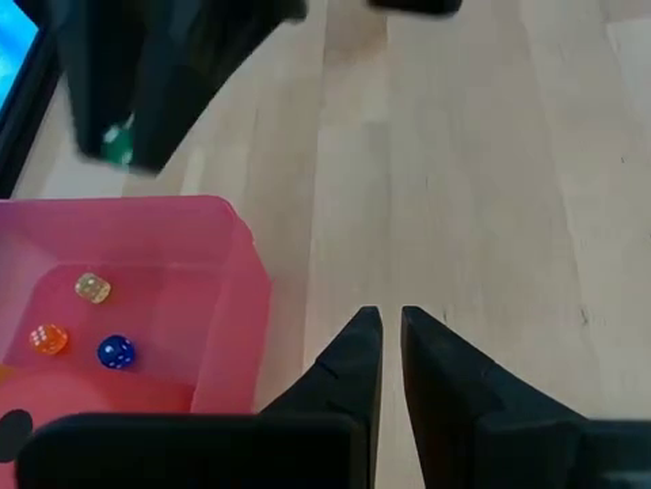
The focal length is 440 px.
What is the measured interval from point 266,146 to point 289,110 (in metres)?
0.034

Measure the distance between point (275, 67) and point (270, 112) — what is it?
4.6 cm

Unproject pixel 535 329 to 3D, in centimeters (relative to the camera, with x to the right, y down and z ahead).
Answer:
(10.6, 4.3, 21.7)

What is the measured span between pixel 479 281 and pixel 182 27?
0.186 m

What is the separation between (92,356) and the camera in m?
0.267

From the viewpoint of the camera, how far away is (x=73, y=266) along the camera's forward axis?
0.985ft

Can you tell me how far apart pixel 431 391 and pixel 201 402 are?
0.114 m

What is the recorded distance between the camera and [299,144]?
307 millimetres

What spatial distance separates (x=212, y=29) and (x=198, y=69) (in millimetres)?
12

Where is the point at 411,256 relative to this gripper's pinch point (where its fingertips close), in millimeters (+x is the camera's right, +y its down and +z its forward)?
(35, -13, 142)

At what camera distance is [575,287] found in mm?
221

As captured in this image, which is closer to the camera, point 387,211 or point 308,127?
point 387,211

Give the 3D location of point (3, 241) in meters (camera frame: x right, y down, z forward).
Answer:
(-0.198, -0.002, 0.276)

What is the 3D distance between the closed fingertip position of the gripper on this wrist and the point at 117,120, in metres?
0.097

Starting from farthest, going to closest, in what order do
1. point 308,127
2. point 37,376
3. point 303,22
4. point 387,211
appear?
point 303,22 → point 308,127 → point 387,211 → point 37,376

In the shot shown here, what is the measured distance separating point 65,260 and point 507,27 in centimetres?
34.8

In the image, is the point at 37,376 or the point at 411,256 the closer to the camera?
the point at 37,376

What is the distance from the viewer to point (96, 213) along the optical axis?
251mm

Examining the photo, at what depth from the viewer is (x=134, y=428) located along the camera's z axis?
3.7 cm

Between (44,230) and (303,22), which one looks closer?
(44,230)

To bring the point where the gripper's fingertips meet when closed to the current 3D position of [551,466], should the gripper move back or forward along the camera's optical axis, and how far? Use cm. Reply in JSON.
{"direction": "back", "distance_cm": 7.0}

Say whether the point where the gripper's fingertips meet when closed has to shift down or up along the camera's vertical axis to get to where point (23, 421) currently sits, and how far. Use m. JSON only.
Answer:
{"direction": "down", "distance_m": 0.046}

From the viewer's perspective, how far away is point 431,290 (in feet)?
0.783

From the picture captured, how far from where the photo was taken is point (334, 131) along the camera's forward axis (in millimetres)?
305

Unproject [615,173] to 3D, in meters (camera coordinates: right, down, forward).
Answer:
(0.165, -0.041, 0.243)

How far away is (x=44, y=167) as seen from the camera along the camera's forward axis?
356mm

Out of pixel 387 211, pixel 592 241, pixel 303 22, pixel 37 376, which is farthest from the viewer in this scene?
pixel 303 22
